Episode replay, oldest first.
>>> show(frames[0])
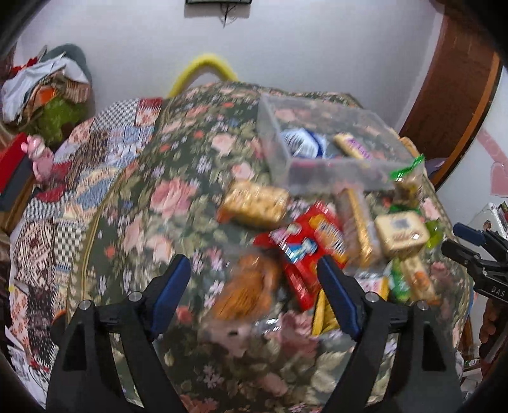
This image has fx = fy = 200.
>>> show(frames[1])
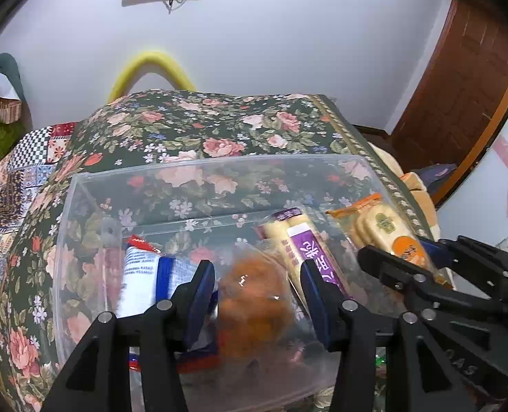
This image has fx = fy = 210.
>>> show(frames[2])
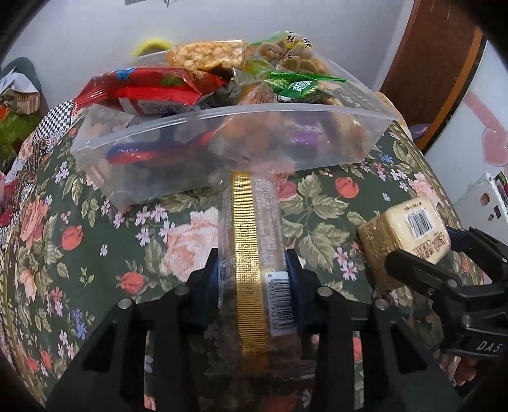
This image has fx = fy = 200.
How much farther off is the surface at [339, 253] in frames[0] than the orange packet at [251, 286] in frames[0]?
0.041 meters
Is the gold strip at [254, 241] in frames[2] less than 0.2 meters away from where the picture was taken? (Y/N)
Y
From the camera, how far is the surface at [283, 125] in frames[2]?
0.112 meters
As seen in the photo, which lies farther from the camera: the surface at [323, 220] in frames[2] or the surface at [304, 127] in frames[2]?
the surface at [323, 220] in frames[2]
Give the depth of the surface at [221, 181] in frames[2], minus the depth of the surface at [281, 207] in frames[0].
-0.069 meters
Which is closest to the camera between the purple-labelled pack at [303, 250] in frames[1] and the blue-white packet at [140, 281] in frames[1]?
the blue-white packet
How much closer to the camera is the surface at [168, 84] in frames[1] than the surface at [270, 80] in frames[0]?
0.245 meters
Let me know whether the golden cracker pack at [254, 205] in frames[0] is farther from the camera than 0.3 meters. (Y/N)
N
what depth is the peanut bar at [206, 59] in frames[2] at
0.136 meters
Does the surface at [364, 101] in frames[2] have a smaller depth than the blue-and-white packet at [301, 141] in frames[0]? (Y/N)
Y
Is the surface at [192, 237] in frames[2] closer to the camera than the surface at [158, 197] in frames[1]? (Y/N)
Y
